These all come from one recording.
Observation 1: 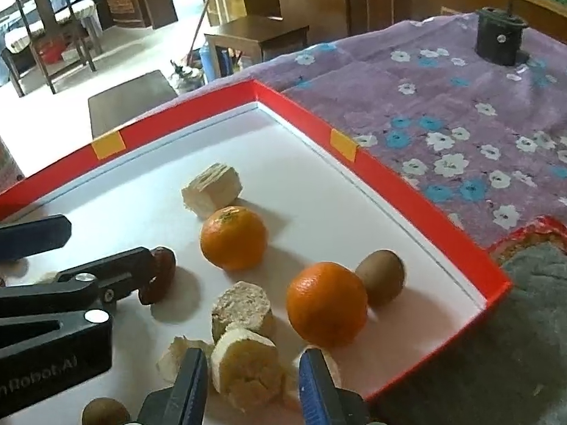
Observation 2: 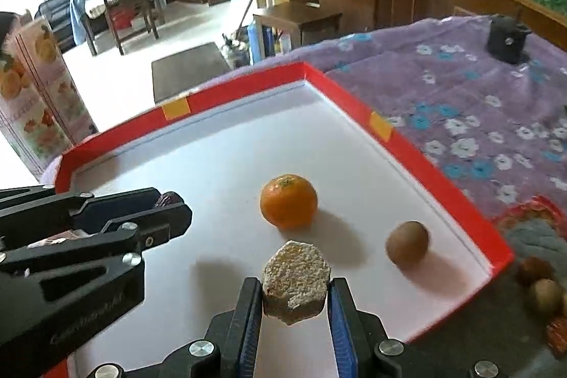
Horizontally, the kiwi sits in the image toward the right.
